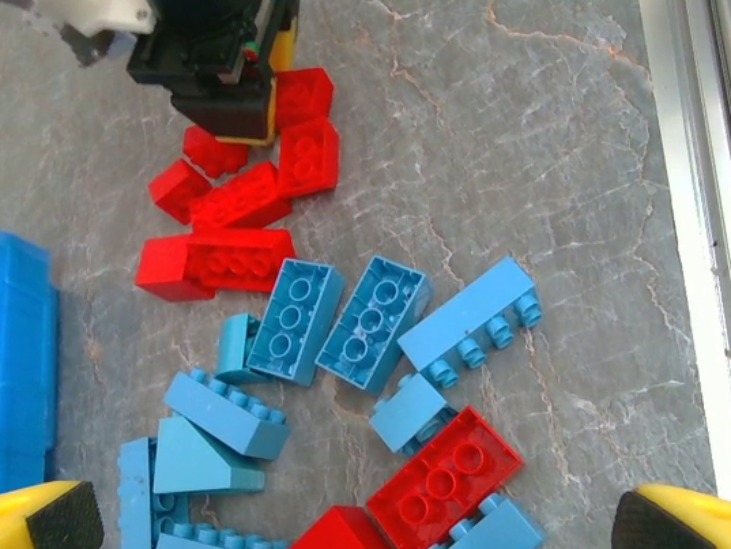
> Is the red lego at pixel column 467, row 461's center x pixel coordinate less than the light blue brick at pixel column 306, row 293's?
no
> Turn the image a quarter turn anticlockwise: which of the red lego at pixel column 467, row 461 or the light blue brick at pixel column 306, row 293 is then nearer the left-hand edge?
the light blue brick
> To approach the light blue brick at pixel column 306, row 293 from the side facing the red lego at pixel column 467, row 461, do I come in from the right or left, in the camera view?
right
